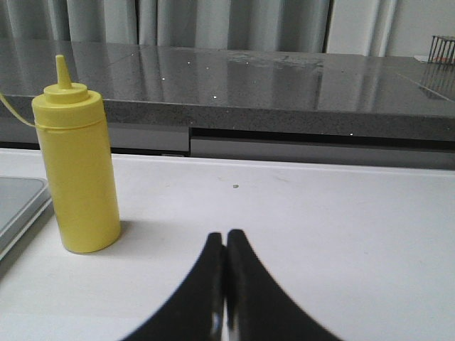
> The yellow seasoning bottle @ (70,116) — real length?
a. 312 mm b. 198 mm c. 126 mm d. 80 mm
b
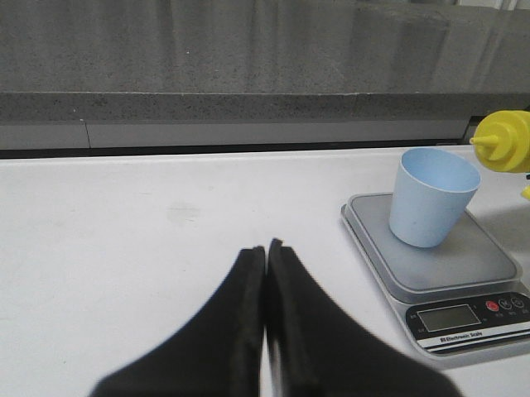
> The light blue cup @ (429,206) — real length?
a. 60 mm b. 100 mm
b
